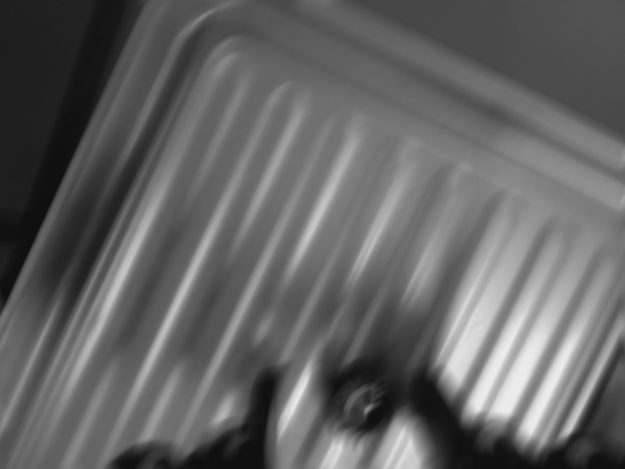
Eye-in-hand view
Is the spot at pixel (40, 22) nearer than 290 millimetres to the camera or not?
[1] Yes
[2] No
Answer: 1
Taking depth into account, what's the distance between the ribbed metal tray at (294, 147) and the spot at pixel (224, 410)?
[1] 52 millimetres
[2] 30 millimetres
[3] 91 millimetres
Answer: 3
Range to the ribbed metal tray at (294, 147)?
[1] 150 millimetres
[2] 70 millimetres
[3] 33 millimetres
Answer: 1
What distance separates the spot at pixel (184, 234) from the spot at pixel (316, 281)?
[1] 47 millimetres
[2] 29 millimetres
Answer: 1
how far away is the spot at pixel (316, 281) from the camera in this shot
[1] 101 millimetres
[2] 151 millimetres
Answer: 2
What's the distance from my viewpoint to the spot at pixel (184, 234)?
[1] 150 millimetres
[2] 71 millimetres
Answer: 1
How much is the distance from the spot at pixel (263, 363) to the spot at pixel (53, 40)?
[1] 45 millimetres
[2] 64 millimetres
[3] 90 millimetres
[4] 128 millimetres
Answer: 4
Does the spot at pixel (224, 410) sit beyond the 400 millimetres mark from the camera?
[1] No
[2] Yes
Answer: 1
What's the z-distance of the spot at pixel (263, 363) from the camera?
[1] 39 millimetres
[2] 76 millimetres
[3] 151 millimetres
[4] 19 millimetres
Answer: 3
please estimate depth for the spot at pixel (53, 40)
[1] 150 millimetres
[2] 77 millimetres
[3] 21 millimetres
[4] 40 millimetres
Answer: 1
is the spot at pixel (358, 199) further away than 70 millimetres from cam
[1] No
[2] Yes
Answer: 2
